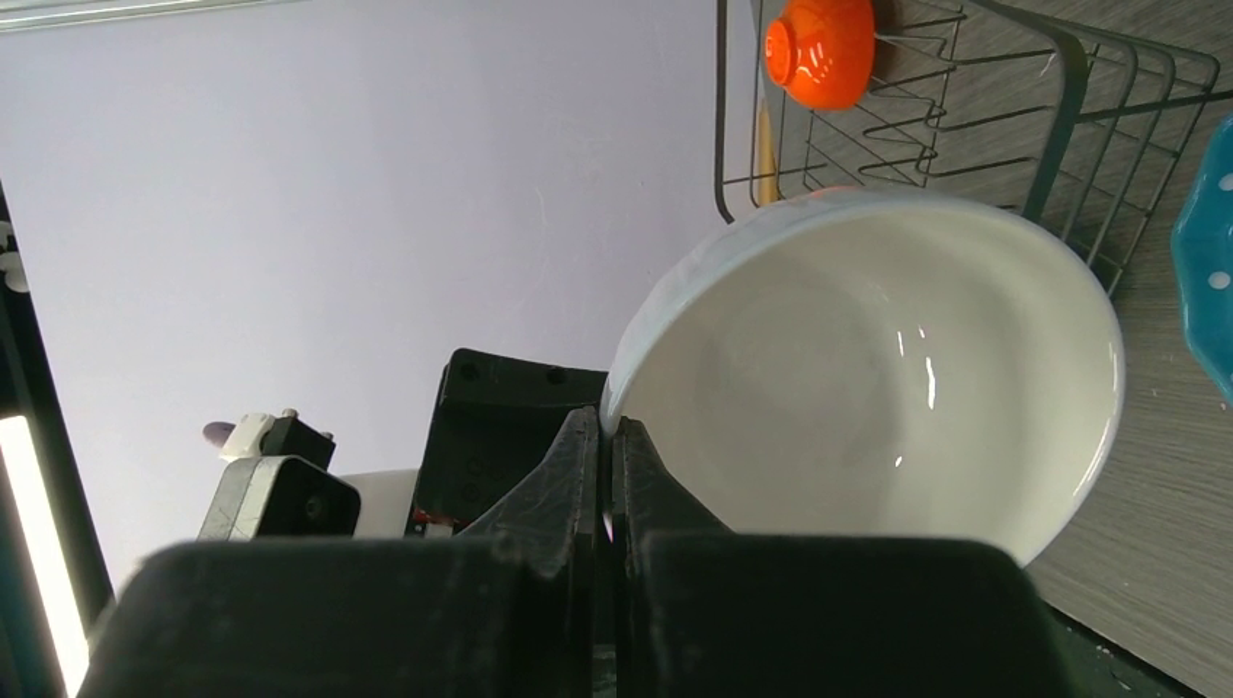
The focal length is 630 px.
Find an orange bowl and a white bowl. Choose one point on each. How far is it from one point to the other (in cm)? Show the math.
Orange bowl: at (819, 37), depth: about 49.1 cm
White bowl: at (867, 374), depth: about 17.0 cm
Offset in the image plane: about 26.9 cm
Depth offset = 49.1 - 17.0 = 32.1 cm
Straight-line distance = sqrt(offset in the image plane^2 + depth offset^2) = sqrt(26.9^2 + 32.1^2) = 41.9 cm
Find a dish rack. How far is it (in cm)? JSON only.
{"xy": [1059, 151], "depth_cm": 23.7}
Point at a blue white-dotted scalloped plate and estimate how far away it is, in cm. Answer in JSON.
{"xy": [1204, 221], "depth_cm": 28.3}
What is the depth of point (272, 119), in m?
0.77
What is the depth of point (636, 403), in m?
0.15
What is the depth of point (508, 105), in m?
0.81
